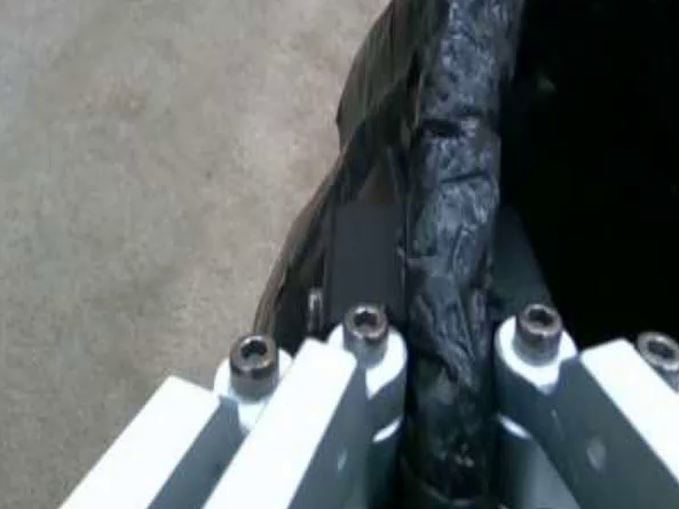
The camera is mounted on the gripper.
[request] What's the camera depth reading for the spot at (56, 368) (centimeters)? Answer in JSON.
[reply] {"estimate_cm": 43.8}
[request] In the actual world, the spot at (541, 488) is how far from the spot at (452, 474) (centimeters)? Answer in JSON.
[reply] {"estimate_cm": 1.5}
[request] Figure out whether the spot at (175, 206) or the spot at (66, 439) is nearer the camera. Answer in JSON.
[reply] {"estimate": "spot at (66, 439)"}
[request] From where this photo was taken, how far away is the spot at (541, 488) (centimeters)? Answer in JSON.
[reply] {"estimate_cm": 8.8}
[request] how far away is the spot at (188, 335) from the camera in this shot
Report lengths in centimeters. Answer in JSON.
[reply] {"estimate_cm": 48.7}
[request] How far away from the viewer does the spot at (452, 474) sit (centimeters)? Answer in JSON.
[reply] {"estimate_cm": 8.6}
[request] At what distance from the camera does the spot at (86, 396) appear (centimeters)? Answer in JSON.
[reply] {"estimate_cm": 43.6}
